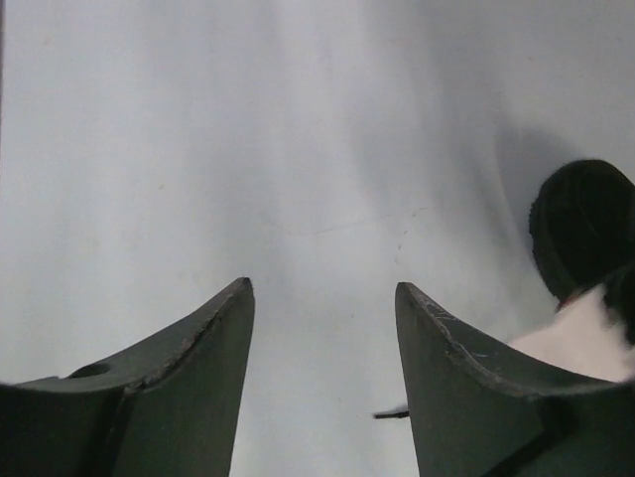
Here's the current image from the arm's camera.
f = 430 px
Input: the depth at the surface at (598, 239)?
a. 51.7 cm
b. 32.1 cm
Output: b
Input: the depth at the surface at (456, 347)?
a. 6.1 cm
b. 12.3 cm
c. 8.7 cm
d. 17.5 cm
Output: c
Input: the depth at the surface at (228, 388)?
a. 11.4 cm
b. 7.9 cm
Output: a
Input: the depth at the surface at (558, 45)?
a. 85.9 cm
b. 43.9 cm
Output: b
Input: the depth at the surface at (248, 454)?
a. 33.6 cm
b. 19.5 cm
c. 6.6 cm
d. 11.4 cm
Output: a
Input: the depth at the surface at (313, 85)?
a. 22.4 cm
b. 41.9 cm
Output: b
